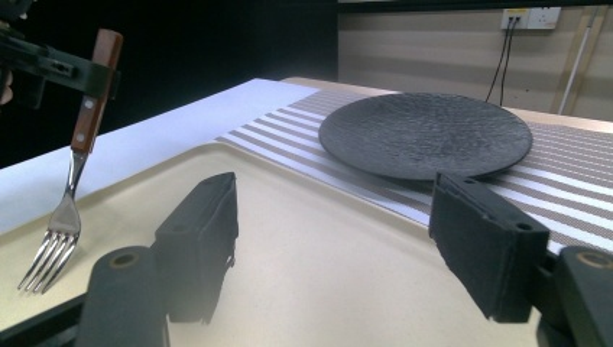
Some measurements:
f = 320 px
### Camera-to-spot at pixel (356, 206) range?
25.4cm

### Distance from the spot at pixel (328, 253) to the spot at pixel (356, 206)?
5.1cm

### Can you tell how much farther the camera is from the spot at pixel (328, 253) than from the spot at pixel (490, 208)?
14.7cm

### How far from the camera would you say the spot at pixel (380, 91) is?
54.2cm

